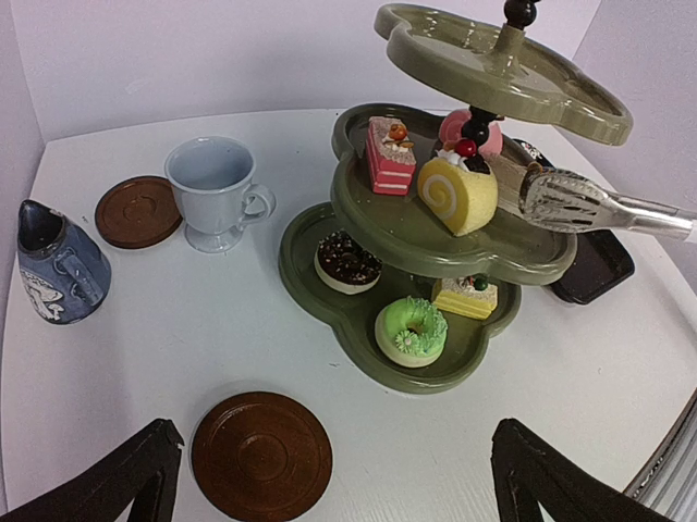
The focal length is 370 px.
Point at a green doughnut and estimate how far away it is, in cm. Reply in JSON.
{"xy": [410, 325], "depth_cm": 33.7}
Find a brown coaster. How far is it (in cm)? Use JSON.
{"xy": [259, 448], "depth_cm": 25.8}
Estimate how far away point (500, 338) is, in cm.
37.6
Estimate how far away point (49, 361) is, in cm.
26.0
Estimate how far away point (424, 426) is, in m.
0.30
